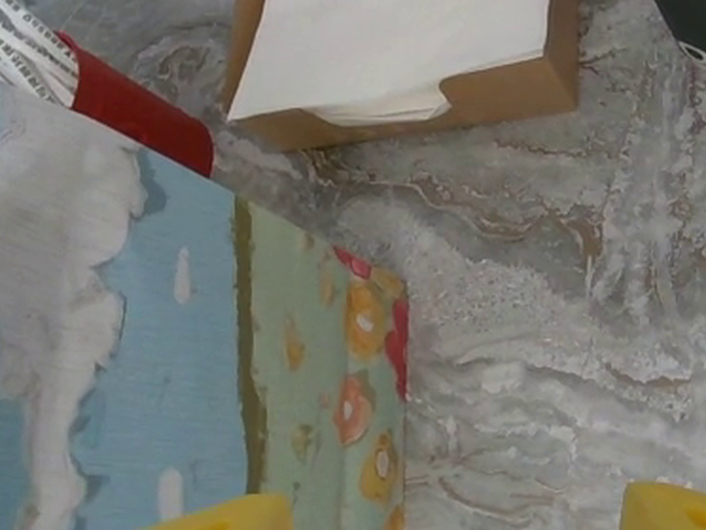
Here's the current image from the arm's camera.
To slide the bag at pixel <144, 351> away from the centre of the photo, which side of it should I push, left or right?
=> right
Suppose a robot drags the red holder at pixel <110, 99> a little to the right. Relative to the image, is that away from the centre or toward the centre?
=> toward the centre
